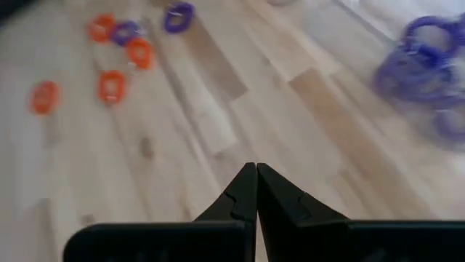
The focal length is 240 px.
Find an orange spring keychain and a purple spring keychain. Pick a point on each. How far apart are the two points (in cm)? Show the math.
Orange spring keychain: at (46, 93), depth ≈ 39.7 cm
Purple spring keychain: at (126, 30), depth ≈ 40.0 cm
Difference in the image plane ≈ 17.4 cm
Depth difference = 40.0 - 39.7 = 0.3 cm
Distance = √(difference in the image plane² + depth difference²) = √(17.4² + 0.3²) = 17.4 cm
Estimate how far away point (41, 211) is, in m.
0.323
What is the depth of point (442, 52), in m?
0.256
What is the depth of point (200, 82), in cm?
32.7
